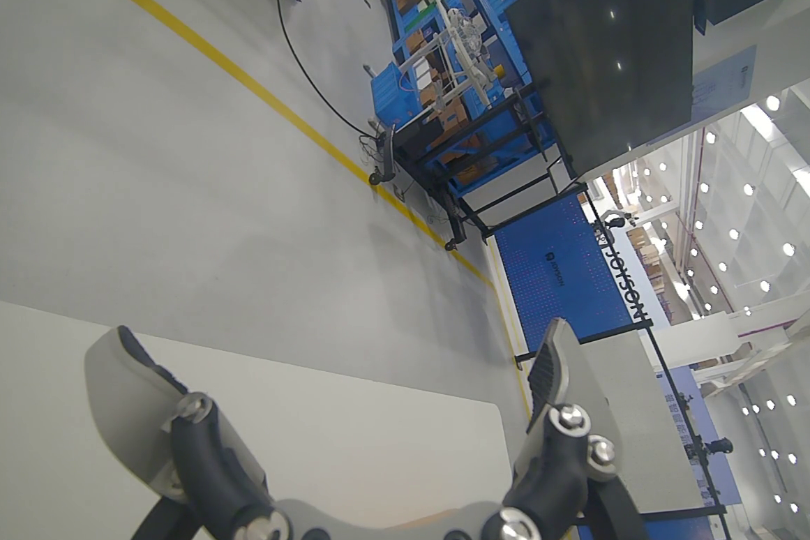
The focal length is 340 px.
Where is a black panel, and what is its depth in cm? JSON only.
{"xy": [605, 40], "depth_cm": 163.1}
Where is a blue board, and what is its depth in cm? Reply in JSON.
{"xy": [563, 273], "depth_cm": 318.7}
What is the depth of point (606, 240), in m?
3.05
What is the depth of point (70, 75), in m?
0.83
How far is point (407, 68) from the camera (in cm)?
281.5
